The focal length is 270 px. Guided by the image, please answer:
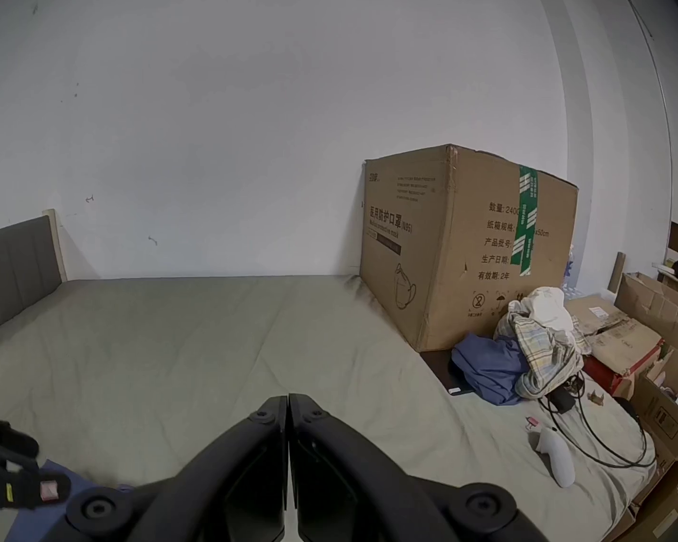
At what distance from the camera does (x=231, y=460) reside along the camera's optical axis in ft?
0.185

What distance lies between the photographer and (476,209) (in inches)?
22.30

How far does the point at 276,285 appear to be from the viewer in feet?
3.375

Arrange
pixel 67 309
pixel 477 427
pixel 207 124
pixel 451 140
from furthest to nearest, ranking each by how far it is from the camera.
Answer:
pixel 451 140
pixel 207 124
pixel 67 309
pixel 477 427

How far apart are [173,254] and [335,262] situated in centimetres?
72.5

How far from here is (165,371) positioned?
18.78 inches

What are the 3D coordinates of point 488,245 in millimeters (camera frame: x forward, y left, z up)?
(600, -365, 64)

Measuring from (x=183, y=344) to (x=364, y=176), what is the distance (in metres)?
0.934

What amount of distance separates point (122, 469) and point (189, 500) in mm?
428

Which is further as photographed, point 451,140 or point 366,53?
point 451,140

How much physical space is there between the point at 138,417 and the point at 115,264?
972 mm

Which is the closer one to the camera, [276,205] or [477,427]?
[477,427]

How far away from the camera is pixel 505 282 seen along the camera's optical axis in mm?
646

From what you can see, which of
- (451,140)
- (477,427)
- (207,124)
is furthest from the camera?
(451,140)

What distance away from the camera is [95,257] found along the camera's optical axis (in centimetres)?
92.5

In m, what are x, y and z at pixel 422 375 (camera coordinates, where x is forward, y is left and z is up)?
(0.573, -0.196, -0.232)

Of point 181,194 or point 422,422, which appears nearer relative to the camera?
point 422,422

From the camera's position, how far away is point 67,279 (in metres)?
0.892

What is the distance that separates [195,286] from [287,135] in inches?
27.77

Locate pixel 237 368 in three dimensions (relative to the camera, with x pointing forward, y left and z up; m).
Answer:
(0.535, 0.218, -0.214)

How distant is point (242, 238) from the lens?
107.6 cm

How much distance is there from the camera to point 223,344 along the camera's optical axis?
2.006 feet

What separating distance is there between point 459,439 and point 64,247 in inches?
66.79
